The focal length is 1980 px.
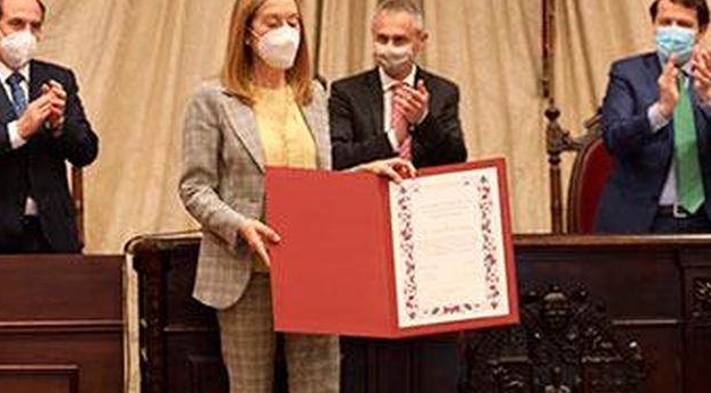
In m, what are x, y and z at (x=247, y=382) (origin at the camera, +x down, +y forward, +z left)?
(0.44, 4.69, 0.26)

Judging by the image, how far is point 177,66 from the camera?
7287 mm

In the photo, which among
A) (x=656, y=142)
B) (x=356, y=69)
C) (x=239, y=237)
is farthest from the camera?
(x=356, y=69)

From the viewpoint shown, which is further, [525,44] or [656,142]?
[525,44]

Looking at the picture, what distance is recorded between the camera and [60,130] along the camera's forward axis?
5.30 meters

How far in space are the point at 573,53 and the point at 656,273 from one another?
2.44m

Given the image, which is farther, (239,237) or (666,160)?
(666,160)

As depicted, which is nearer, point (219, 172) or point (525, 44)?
point (219, 172)

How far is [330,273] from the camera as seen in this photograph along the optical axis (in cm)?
459

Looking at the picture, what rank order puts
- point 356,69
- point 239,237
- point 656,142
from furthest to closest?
point 356,69 → point 656,142 → point 239,237

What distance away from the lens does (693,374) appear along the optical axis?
5.09m

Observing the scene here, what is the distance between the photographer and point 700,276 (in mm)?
5100

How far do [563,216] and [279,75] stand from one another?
2.18 m

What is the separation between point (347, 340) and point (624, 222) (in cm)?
96

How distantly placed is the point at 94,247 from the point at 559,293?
2610 mm

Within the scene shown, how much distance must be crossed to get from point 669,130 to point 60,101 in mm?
1653

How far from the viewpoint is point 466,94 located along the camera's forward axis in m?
7.43

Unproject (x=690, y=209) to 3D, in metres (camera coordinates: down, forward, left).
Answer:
(0.04, 5.45, -0.91)

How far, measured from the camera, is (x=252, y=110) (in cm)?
467

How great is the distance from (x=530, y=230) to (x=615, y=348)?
2.34 metres

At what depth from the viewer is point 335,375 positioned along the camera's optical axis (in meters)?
4.71

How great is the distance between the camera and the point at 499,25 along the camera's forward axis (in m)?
7.47

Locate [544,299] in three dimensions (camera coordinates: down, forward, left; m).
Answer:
(0.26, 5.05, -0.48)
